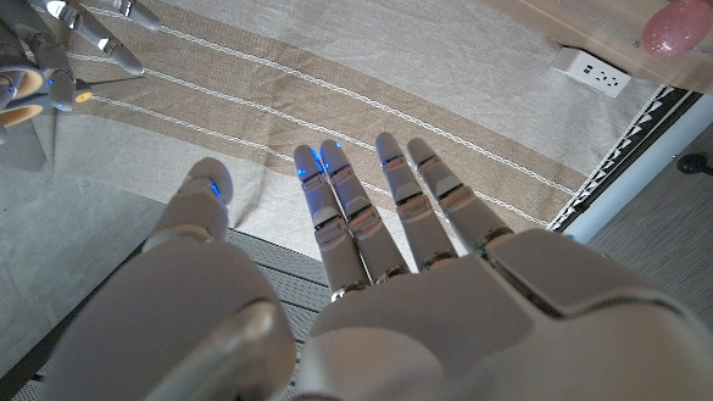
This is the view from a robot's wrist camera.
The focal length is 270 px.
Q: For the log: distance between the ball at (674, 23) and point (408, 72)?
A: Roughly 494 millimetres.
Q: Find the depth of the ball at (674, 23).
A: Roughly 234 millimetres.
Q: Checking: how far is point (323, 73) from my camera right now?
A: Roughly 697 millimetres.
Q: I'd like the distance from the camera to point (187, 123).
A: Roughly 798 millimetres.
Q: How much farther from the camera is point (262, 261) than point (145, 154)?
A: Roughly 957 millimetres.
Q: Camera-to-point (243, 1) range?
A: Roughly 643 millimetres.
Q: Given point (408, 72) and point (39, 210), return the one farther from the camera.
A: Point (39, 210).
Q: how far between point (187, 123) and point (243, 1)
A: Roughly 352 millimetres.
